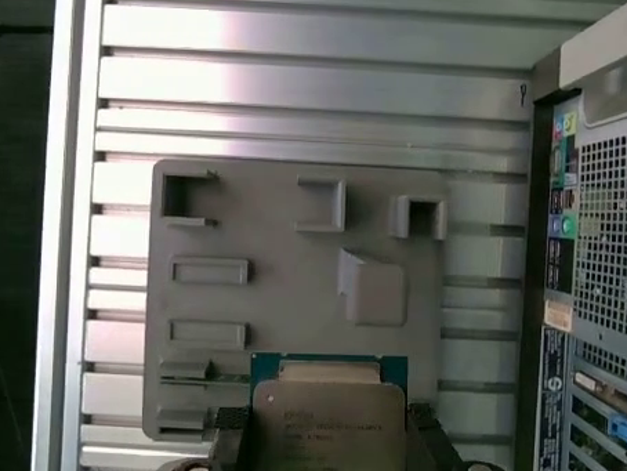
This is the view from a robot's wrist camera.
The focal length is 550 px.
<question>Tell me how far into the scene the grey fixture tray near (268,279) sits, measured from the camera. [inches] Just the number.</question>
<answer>16.0</answer>
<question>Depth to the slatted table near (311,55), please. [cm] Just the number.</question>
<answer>41.0</answer>
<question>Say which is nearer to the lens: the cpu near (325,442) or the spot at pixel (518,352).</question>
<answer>cpu near (325,442)</answer>
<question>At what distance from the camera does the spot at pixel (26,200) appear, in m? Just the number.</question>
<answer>1.236</answer>
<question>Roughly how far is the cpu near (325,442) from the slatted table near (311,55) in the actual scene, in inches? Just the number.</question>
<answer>12.6</answer>
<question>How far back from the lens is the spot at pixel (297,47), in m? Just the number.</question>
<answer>0.409</answer>
